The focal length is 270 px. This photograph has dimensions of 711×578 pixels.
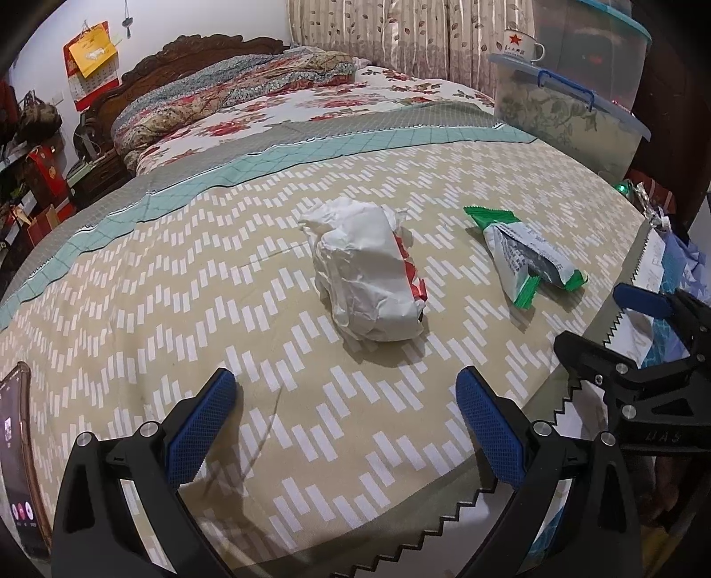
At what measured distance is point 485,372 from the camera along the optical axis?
0.117 metres

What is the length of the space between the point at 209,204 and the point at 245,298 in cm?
12.5

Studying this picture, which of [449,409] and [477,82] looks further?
[477,82]

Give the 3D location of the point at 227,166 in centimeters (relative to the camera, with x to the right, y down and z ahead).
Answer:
(-14.3, -15.6, 27.3)

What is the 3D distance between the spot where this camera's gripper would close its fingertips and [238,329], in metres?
0.060

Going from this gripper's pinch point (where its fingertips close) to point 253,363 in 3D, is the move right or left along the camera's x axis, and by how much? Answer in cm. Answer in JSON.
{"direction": "left", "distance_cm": 4.5}

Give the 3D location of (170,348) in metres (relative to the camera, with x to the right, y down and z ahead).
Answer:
(-0.097, 0.027, 0.124)

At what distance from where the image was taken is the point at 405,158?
26.9 cm

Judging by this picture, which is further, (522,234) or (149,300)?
(522,234)

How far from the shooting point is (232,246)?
0.572ft

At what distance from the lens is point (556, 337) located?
0.121 meters

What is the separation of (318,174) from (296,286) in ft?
0.472

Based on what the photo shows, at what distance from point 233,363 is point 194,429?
0.051m

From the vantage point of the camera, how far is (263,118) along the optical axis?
28.58 inches

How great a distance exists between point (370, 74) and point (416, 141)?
1.325 meters

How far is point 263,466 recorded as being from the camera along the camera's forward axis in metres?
0.093

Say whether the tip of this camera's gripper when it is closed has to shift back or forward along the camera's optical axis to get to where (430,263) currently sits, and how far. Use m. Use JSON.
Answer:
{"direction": "forward", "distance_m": 0.031}

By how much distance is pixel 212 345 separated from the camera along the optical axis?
12.7cm

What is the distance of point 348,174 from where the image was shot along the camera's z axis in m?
0.239

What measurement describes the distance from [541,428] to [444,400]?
0.168 ft

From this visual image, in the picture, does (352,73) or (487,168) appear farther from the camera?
(352,73)

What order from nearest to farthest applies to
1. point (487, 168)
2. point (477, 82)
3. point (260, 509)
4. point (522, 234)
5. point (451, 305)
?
point (260, 509) < point (451, 305) < point (522, 234) < point (487, 168) < point (477, 82)

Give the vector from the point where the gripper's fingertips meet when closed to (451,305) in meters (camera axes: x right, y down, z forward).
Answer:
(0.056, -0.031, 0.011)

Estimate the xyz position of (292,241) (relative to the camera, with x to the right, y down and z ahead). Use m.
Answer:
(-0.037, -0.038, 0.176)

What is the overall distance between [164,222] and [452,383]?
0.259 meters

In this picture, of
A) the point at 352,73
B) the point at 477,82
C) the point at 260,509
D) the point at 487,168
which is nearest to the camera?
the point at 260,509

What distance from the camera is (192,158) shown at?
33.3 centimetres
